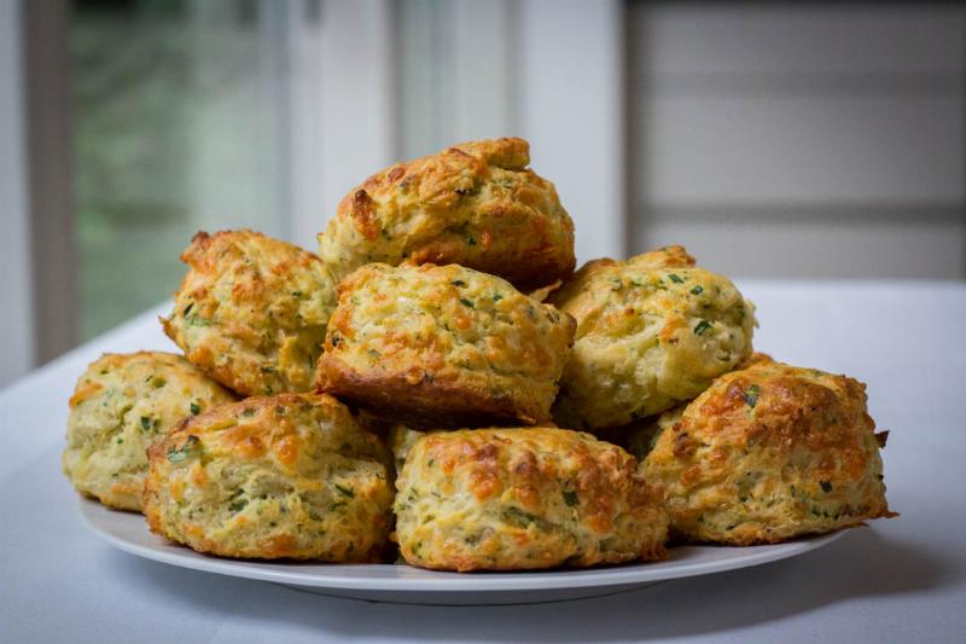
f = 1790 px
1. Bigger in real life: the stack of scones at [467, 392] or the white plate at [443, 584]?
The stack of scones.
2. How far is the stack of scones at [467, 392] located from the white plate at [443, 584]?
66 mm.
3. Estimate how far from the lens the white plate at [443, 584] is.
507 mm.
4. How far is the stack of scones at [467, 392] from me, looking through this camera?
546 mm.
